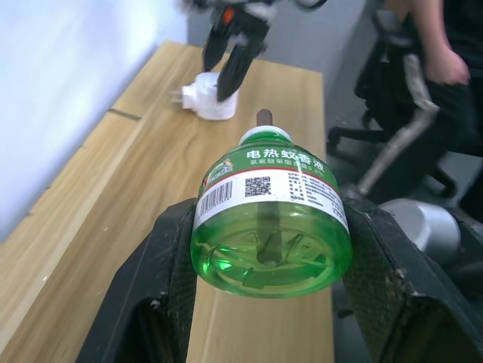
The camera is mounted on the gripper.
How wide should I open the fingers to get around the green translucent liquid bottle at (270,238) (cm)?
3.8 cm
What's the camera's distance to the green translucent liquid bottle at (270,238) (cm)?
7.1 cm
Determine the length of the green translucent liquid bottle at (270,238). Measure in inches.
2.2 in
